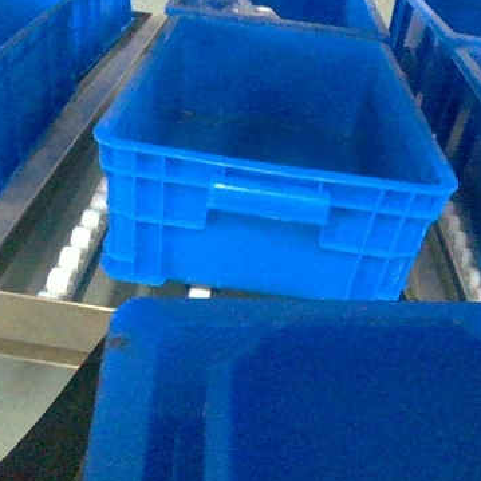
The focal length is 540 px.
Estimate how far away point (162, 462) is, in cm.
7.1
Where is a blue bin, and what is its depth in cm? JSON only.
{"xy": [248, 127], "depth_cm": 87.4}
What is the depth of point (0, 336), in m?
0.541
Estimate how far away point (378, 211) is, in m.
0.471
